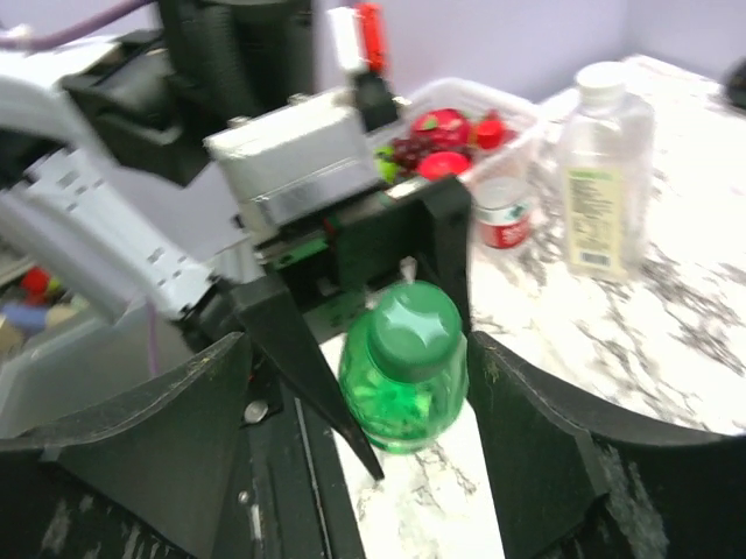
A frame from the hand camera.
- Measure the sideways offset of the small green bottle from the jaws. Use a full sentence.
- The left/right displacement of the small green bottle relative to the tool tip is 0.6 inches right.
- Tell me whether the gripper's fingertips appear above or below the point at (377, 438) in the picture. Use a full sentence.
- The gripper's fingertips appear above the point at (377, 438) in the picture.
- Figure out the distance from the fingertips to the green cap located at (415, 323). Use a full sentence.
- The distance separating the green cap located at (415, 323) from the fingertips is 0.8 inches.
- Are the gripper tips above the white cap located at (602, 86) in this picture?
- No.
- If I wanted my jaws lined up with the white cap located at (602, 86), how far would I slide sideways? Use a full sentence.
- In the left-right direction, the white cap located at (602, 86) is displaced from the claw by 7.7 inches right.
